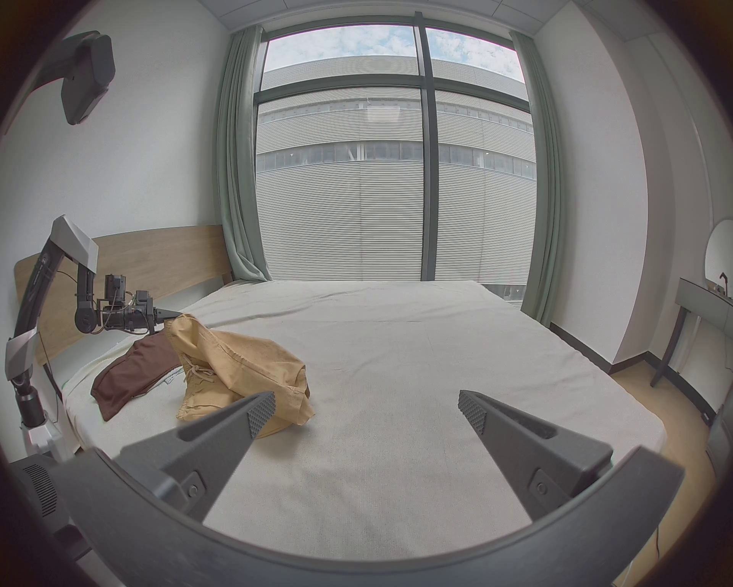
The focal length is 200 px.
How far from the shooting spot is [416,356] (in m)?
0.564

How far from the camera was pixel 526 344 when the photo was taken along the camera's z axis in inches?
22.35

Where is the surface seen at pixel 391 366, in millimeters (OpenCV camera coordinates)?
(69, 202, 525)

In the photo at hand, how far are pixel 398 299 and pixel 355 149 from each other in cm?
119.8

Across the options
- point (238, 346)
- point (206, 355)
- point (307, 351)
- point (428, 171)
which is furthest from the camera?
point (428, 171)

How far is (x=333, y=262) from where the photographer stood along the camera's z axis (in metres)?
1.546

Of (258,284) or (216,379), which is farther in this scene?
(258,284)

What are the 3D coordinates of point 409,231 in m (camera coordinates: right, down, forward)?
(0.343, -0.491, 1.499)

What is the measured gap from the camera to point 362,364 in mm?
537

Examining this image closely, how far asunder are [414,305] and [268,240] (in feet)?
4.118

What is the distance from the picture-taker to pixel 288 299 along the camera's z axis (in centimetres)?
107.0

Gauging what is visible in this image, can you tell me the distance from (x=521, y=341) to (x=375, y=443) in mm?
620

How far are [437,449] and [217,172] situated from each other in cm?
196.3

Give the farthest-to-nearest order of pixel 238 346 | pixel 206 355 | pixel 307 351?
pixel 307 351 → pixel 238 346 → pixel 206 355

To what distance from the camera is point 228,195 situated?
1.211 metres

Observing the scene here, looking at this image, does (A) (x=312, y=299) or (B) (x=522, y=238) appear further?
(B) (x=522, y=238)

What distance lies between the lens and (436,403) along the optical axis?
1.275ft

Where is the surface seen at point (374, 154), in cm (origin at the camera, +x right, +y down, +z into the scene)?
(6.2, -106.8, 132.8)

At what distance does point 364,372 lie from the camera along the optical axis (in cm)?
50.3

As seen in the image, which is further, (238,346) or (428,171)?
(428,171)

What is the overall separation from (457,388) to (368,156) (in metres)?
1.580

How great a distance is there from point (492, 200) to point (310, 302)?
5.021 ft

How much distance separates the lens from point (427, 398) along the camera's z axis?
1.339 feet
